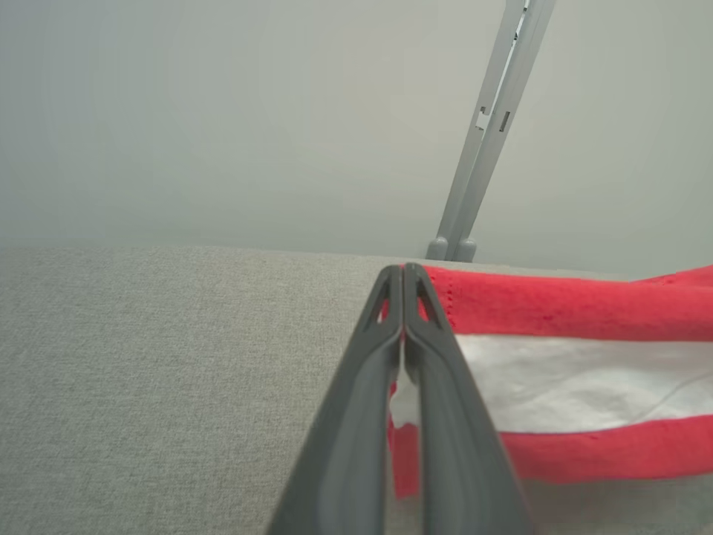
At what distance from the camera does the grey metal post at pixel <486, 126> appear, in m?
0.615
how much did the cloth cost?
can't tell from a photo
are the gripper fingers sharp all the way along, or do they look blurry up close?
they get blurry toward the bottom of the photo, where they're nearest the camera.
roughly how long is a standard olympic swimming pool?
an olympic pool is 50 metres long.
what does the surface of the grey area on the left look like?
it has a fine, speckled texture, a bit like woven fabric.
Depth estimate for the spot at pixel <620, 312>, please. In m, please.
0.105
